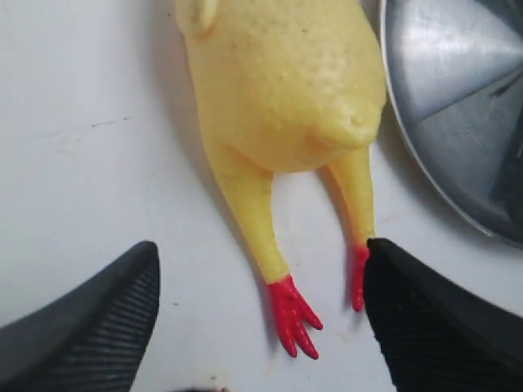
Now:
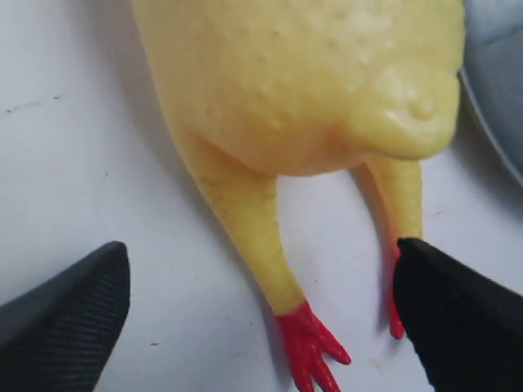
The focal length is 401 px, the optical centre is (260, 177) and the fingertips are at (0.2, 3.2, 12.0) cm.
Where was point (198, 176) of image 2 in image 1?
[220, 174]
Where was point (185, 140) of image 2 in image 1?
[215, 148]
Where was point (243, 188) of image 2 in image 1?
[250, 183]
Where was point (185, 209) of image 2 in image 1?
[206, 204]
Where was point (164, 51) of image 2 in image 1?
[209, 85]
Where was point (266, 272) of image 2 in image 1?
[262, 249]
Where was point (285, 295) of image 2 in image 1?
[275, 266]
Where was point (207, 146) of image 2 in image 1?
[230, 151]
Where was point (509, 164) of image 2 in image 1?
[433, 181]
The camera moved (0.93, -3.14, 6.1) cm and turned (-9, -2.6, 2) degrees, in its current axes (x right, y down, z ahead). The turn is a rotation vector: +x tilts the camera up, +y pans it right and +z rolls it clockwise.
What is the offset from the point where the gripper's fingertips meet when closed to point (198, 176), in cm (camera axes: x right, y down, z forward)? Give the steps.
In image 1: (220, 174)
Lens distortion: small
Without the rotation = (220, 174) rotated by (9, 2.6, -2) degrees = (237, 112)
Disparity in y = 112 - 176 = -64 px
Pixels from centre = 112 - 177 = -65 px
Depth = (focal length × move down - pixels from centre × move ahead) / disparity = (401 × (-3.14) - (-65) × 6.1) / (-64) = (-1259.14 - (-396.5)) / (-64) = -862.64 / (-64) = 13.5 cm
Right of the camera = (x - centre x) × depth / focal length = (198 - 260) × 13.5 / 401 = -2.1 cm
Down from the camera = (y - centre y) × depth / focal length = (176 - 177) × 13.5 / 401 = 0.0 cm
From the fingertips = (right, down, depth) - fingertips = (-2.1, 0.0, 13.5) - (0.2, 3.2, 12.0) = (-2.3, -3.2, 1.5) cm
Between the fingers? no
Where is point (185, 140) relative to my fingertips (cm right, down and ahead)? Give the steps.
In image 1: (215, 148)
Lens distortion: small
Without the rotation = (215, 148) rotated by (9, 2.6, -2) degrees = (230, 85)
Disparity in y = 85 - 140 = -55 px
Pixels from centre = 85 - 177 = -92 px
Depth = (focal length × move down - pixels from centre × move ahead) / disparity = (401 × (-3.14) - (-92) × 6.1) / (-55) = (-1259.14 - (-561.2)) / (-55) = -697.94 / (-55) = 12.7 cm
Right of the camera = (x - centre x) × depth / focal length = (185 - 260) × 12.7 / 401 = -2.4 cm
Down from the camera = (y - centre y) × depth / focal length = (140 - 177) × 12.7 / 401 = -1.2 cm
From the fingertips = (right, down, depth) - fingertips = (-2.4, -1.2, 12.7) - (0.2, 3.2, 12.0) = (-2.6, -4.4, 0.7) cm
Between the fingers? no
